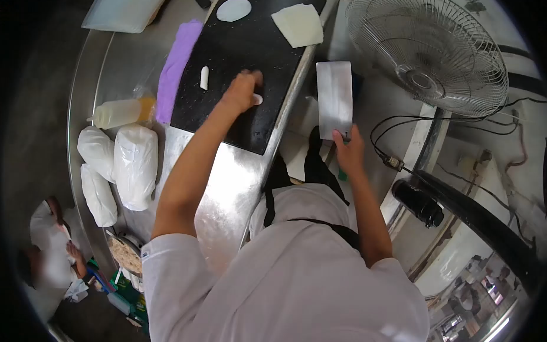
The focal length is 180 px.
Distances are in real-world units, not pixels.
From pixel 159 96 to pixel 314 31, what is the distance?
1.650 feet

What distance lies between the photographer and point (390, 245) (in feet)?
1.102

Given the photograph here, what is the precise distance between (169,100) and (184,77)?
8.5 cm

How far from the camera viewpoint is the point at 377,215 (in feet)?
1.202

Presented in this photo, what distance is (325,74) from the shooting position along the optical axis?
0.378m

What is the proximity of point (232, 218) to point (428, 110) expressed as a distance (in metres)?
0.842

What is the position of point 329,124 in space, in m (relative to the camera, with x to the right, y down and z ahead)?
(0.141, -0.121, 0.438)

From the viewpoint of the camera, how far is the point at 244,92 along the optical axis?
0.363 m

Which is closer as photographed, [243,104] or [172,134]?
[243,104]

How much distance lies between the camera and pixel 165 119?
48.7 centimetres

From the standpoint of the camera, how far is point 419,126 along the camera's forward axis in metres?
0.502

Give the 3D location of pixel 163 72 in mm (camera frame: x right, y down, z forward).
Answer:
(-345, -311, 430)

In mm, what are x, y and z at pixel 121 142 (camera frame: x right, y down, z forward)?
(-439, -88, 383)

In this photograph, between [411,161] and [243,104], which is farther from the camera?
[411,161]

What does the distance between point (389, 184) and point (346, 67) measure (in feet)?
1.531

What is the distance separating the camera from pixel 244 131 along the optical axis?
496mm

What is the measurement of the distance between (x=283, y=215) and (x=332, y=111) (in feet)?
0.960

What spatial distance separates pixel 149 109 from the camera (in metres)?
0.452

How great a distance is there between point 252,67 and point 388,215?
71.7 centimetres

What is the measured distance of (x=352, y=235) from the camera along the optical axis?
1.434 ft
